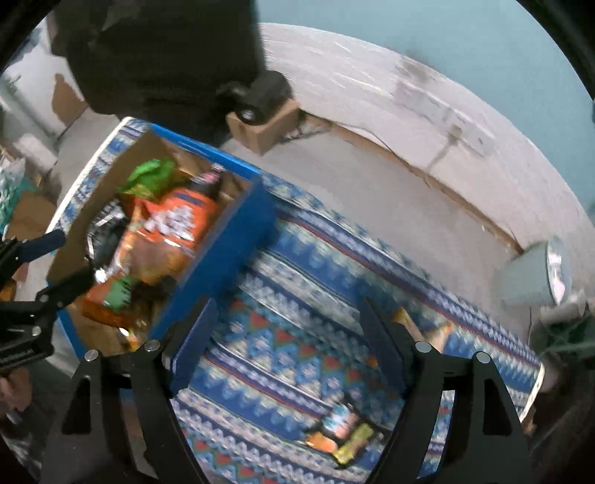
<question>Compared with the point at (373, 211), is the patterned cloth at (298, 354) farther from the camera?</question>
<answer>no</answer>
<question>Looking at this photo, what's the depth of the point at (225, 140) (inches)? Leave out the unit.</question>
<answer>33.3</answer>
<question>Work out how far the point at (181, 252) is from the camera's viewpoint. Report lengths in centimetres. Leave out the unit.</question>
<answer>20.2</answer>
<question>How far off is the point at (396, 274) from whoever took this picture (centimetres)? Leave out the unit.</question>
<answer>26.8</answer>
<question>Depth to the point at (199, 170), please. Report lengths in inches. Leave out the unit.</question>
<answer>12.3</answer>
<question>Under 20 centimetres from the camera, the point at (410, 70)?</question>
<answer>no</answer>
